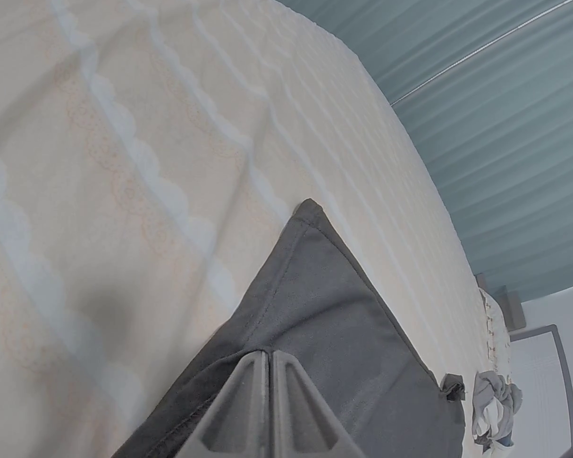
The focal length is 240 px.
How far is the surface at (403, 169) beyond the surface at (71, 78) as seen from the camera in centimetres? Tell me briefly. Estimated 53.8 cm.
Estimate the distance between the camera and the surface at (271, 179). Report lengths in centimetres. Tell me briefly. 20.4 cm.
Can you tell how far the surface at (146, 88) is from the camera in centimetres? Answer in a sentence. I'd say 14.0 cm.
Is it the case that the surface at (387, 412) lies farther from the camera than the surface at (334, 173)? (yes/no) No
